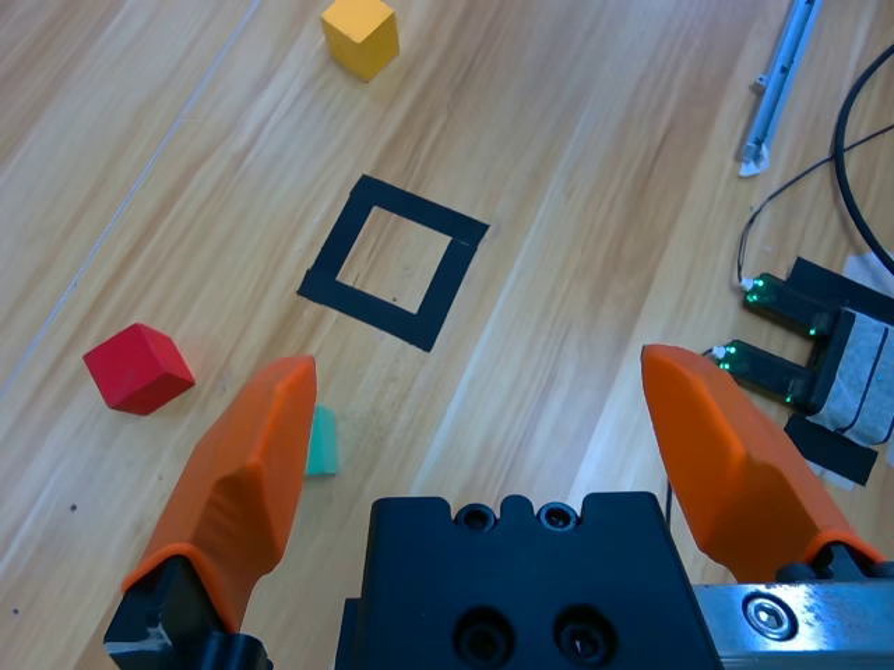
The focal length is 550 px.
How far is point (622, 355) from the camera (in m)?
0.36
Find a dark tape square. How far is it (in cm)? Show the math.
Position in the image: (394, 260)
Edges: (332, 232), (459, 290)
Size in the image = sqrt((459 - 332)^2 + (290 - 232)^2) = 140 px
Actual size: about 10.1 cm
Distance from the camera = focal length * actual size / size in the image = 550 * 10.1 / 140 = 39.7 cm
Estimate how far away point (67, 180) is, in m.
0.41
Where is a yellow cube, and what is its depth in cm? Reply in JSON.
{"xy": [361, 36], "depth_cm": 38.7}
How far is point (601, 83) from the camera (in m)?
0.42
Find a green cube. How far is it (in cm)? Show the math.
Position in the image: (323, 441)
Edges: (322, 405), (322, 475)
Size in the image = 475 - 405 = 70 px
Actual size: about 4.4 cm
Distance from the camera = focal length * actual size / size in the image = 550 * 4.4 / 70 = 34.6 cm
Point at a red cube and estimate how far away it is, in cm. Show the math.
Position in the image: (137, 369)
Edges: (101, 393), (176, 347)
Size in the image = sqrt((176 - 101)^2 + (393 - 347)^2) = 88 px
Actual size: about 5.2 cm
Distance from the camera = focal length * actual size / size in the image = 550 * 5.2 / 88 = 32.5 cm
